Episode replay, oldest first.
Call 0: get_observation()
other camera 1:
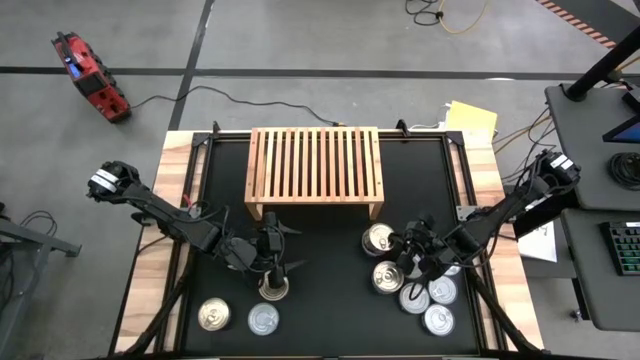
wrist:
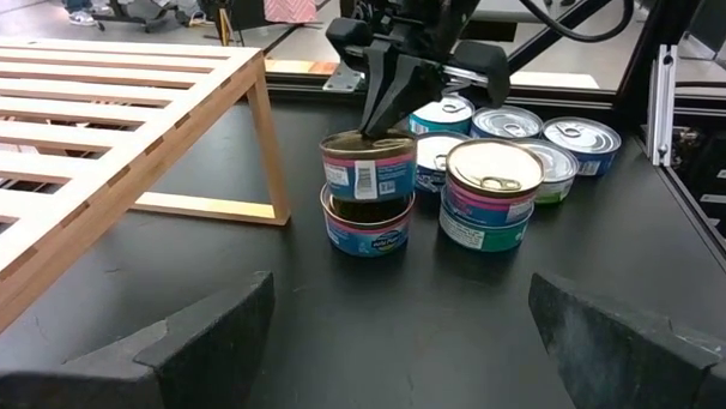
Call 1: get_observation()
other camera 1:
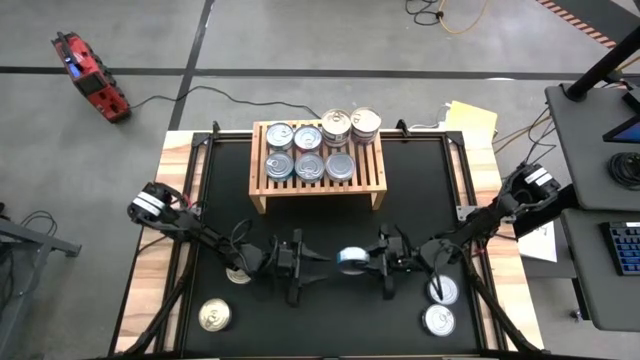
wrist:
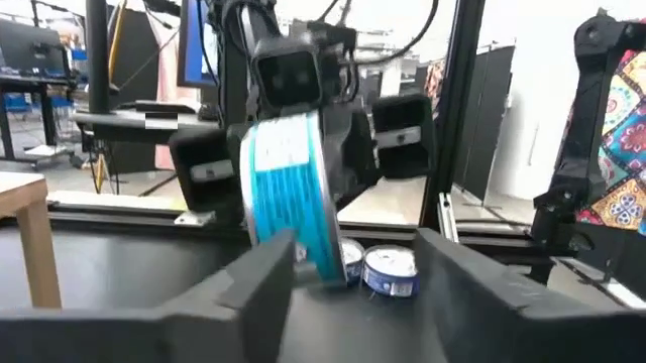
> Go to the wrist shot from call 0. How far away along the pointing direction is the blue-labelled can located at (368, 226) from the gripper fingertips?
About 216 millimetres.
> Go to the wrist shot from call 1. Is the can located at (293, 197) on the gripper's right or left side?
It's left for the can located at (293, 197).
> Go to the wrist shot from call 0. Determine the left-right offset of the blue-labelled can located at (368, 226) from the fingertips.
It comes to 11 millimetres to the left.
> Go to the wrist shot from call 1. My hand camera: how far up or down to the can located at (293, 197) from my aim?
A correction of 5 millimetres up.
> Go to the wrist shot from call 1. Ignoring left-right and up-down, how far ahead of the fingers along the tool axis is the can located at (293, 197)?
About 26 millimetres along the axis.
